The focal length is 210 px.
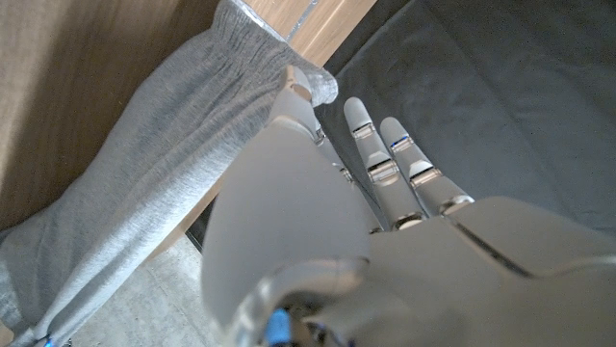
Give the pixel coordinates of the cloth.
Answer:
(144, 183)

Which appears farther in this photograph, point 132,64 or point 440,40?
point 440,40

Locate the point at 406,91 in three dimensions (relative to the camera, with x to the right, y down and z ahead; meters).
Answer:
(0.274, -0.238, 0.597)

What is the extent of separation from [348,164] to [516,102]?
1.430 feet

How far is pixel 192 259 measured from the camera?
3.453 feet

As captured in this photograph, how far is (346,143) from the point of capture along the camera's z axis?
0.677 meters

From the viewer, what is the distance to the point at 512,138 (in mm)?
546

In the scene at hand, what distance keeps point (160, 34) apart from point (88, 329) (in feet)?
3.092

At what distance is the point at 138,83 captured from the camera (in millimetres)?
252

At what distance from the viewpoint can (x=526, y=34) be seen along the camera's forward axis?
497 millimetres

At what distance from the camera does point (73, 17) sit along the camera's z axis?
0.168m

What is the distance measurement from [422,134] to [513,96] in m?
0.212

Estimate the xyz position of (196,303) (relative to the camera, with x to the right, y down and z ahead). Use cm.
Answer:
(-50.2, 49.3, 95.9)

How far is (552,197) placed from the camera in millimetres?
545

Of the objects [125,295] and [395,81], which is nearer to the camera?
[395,81]

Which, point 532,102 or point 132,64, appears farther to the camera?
point 532,102

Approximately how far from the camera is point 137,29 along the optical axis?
8.25 inches

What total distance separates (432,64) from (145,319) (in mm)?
1240
